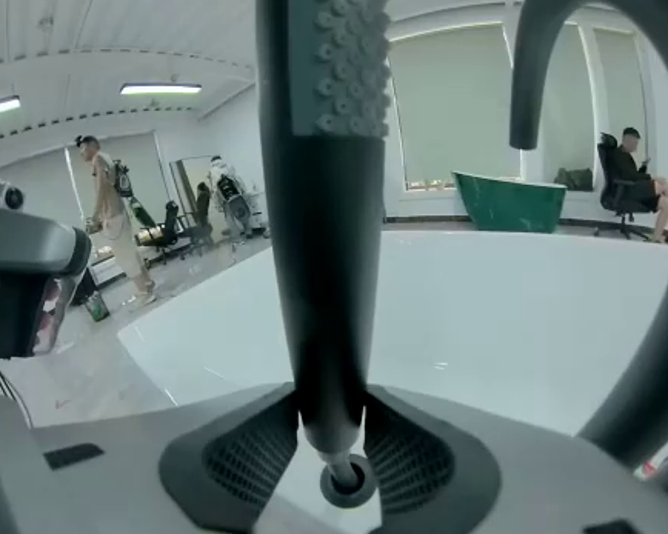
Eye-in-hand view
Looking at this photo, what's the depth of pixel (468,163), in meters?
Looks like 2.78 m.
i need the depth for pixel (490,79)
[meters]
I'd say 2.16 m.
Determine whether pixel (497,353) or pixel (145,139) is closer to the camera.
It's pixel (497,353).
